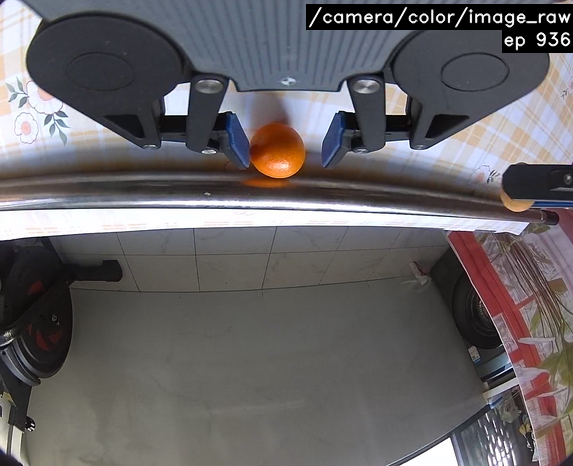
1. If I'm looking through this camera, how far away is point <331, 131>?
I'd estimate 106 mm.
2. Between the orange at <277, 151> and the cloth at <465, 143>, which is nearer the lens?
The orange is nearer.
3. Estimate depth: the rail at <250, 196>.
About 192 mm from the camera.
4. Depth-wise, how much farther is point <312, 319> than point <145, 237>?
It's 338 mm deeper.
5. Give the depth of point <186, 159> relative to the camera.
About 181 mm.
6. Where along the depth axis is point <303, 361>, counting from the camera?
Its depth is about 1068 mm.
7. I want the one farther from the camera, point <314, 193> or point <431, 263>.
The farther one is point <431, 263>.
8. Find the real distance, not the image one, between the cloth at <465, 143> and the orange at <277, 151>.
It's about 203 mm.
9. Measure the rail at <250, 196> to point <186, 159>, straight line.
That's roughly 56 mm.
